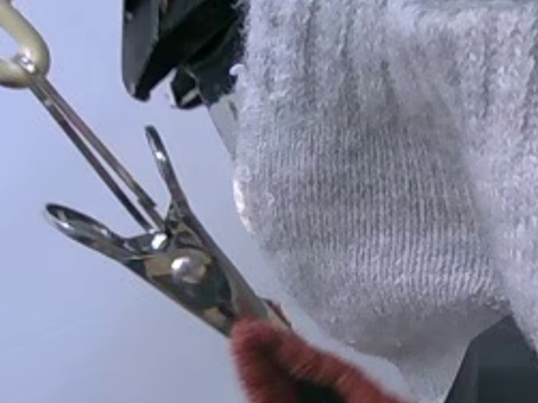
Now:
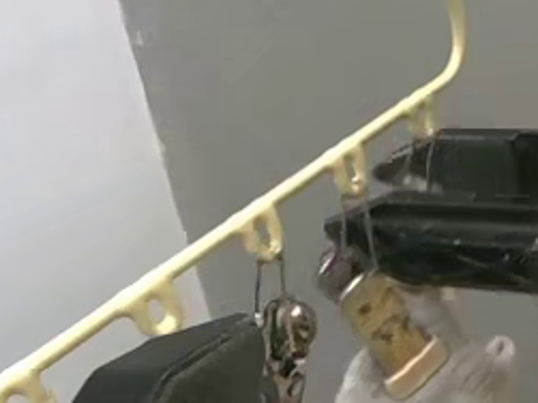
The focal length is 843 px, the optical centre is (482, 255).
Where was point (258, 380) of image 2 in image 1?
on the gripper
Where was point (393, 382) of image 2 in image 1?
moved
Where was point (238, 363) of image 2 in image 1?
on the gripper
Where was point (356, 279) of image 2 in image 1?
moved
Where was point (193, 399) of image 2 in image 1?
on the gripper
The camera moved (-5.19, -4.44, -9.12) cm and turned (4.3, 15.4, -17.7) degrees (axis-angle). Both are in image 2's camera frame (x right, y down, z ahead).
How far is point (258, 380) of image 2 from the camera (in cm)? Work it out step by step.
Same point in image 1: it moves with the camera, so can't triangulate
Estimated depth ~ 10.1 cm
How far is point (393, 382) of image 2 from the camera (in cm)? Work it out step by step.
Same point in image 1: it moved, so can't triangulate
Estimated depth ~ 23.1 cm
